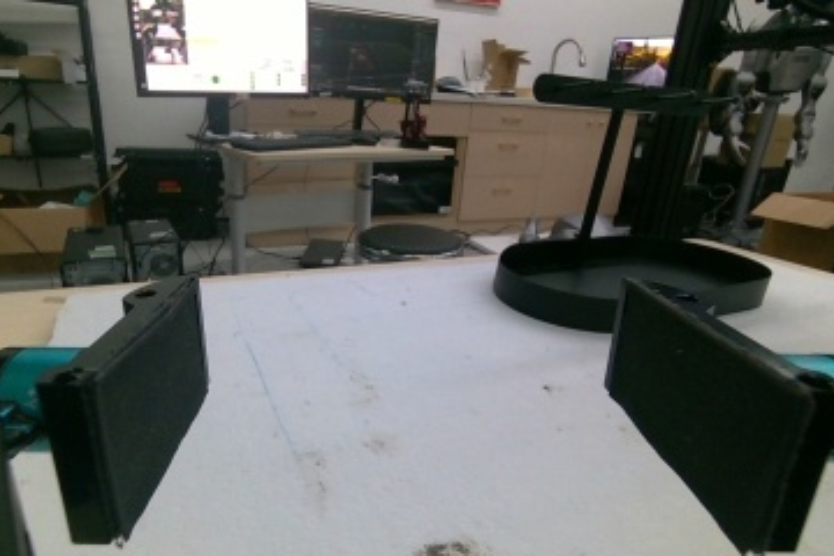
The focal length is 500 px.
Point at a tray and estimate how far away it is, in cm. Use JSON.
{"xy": [575, 262], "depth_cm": 55.7}
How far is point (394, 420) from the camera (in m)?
0.278
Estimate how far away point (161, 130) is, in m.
2.897
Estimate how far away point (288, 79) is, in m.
1.794
